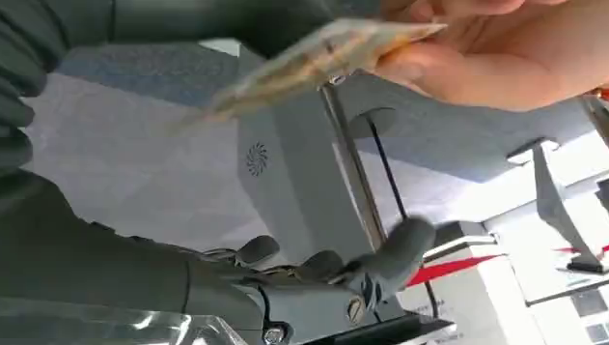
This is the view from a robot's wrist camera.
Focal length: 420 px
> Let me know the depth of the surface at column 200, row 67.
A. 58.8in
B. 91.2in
A. 58.8in
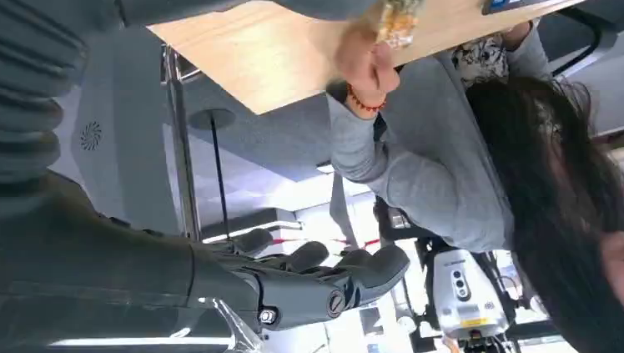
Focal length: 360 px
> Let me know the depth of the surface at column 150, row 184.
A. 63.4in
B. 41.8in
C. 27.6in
B. 41.8in
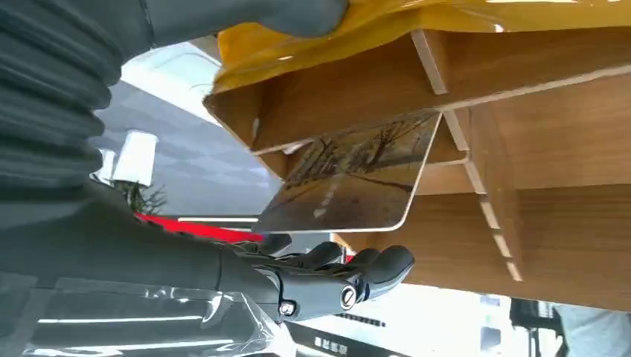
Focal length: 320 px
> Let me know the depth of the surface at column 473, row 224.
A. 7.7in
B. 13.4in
A. 7.7in
